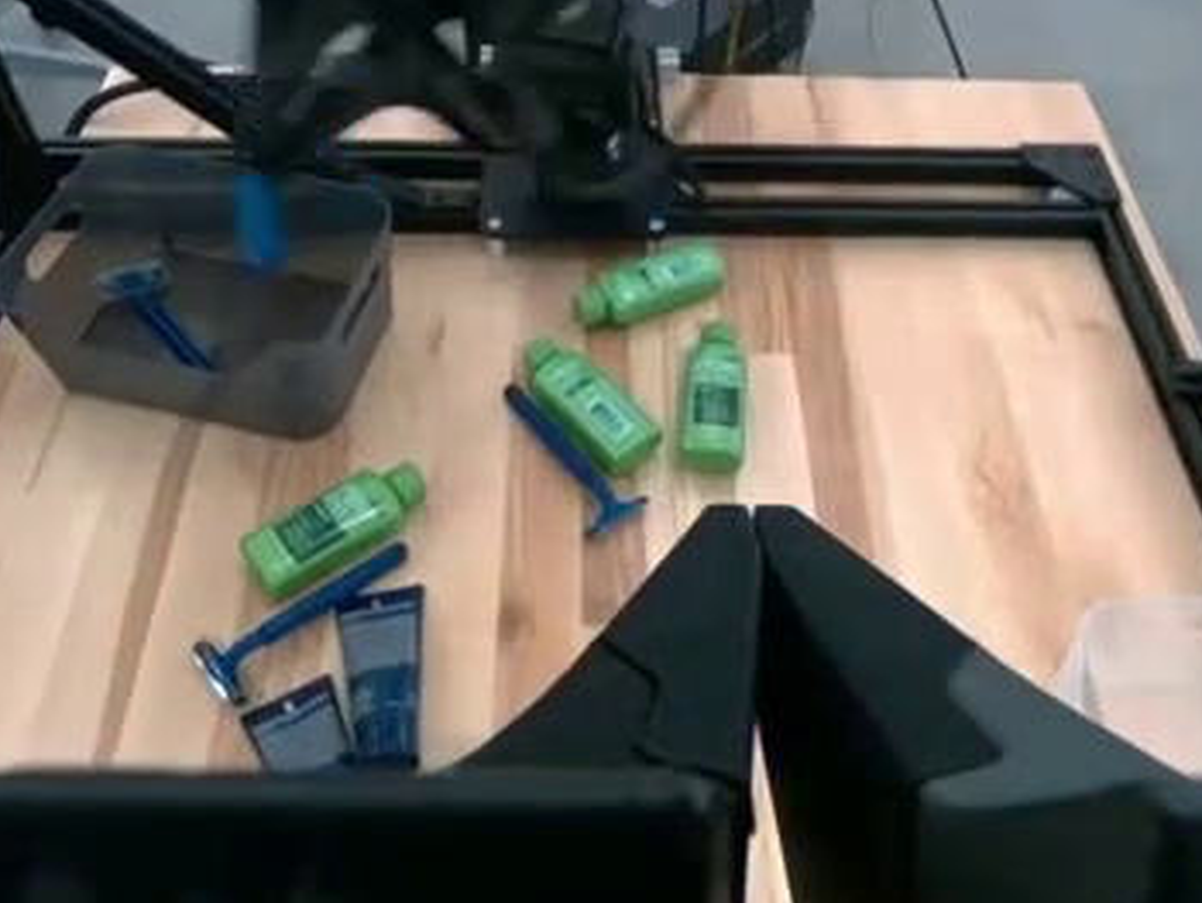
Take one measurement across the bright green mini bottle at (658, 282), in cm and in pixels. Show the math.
Physical size ~ 9.6 cm
Opposite edges: (579, 311), (718, 261)
Apparent size = sqrt((718 - 579)**2 + (311 - 261)**2) = 148 px
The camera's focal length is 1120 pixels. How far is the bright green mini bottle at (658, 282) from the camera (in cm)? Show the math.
Depth = focal length * physical size / apparent size = 1120 * 9.6 / 148 = 72.6 cm
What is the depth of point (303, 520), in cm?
58.6
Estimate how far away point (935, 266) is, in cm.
76.9
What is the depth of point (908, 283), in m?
0.758
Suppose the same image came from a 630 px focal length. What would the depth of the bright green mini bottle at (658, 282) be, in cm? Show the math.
Depth = focal length * physical size / apparent size = 630 * 9.6 / 148 = 40.9 cm
